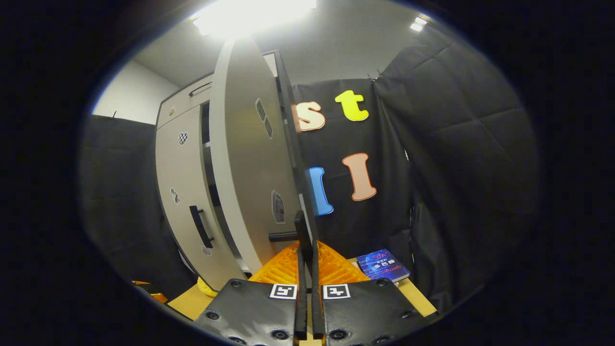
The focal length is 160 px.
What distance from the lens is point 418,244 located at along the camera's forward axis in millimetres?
696

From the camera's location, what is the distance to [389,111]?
0.801 meters

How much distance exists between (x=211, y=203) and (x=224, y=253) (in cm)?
16.4

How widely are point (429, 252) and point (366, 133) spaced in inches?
36.47

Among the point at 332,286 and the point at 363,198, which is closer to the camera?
the point at 332,286

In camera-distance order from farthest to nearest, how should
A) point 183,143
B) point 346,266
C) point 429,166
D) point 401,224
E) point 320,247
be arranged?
point 401,224
point 429,166
point 183,143
point 320,247
point 346,266

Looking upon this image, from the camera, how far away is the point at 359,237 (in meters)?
0.870

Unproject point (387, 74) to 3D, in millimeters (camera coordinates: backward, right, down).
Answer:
(-679, 493, -730)

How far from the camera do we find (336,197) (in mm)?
852

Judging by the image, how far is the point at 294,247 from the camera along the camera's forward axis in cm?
11.9

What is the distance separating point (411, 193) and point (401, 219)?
0.641 ft

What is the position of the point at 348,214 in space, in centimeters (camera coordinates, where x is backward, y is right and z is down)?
(-85.9, 23.3, 25.0)

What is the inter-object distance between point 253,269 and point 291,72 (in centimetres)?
121.6

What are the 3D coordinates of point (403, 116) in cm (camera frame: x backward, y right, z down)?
(-67.9, 52.2, -37.7)

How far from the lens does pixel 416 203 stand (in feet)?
2.508

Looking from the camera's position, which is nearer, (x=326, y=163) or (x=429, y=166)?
(x=429, y=166)

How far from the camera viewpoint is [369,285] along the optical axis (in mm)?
60

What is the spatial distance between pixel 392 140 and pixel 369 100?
0.343 m

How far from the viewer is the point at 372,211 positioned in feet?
2.854

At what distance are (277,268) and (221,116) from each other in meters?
0.136

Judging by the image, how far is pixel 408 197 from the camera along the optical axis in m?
0.792

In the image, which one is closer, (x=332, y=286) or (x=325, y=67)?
(x=332, y=286)

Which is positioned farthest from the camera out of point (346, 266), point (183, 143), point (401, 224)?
point (401, 224)
